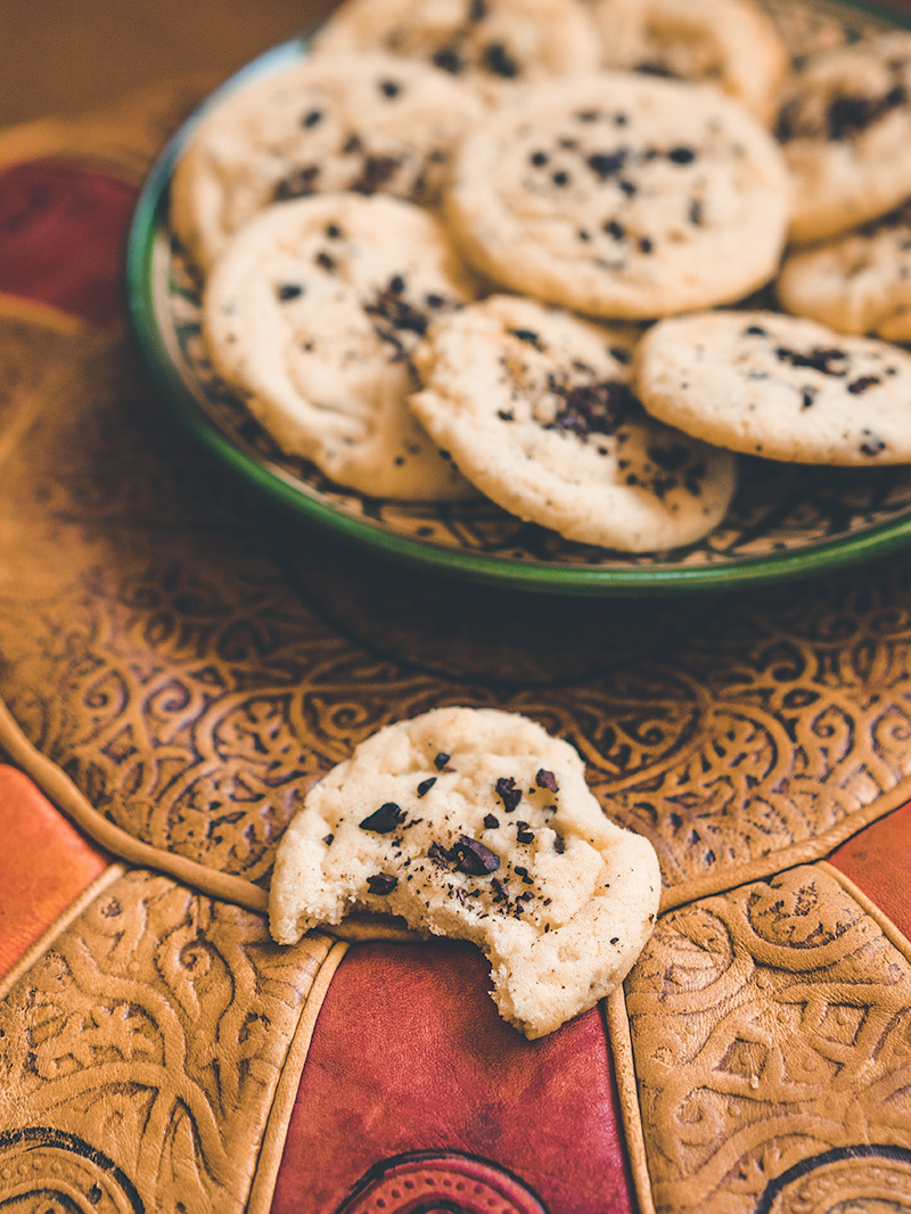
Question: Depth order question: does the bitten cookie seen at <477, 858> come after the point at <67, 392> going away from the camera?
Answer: no

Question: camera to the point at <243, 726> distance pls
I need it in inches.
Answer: The camera is 10.1 in from the point at <243, 726>.

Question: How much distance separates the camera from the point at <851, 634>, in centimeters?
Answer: That's 26.9 cm.

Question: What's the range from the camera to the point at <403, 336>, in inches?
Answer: It's 10.9 in away.

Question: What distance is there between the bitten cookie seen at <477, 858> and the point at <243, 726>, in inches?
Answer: ~2.4 in

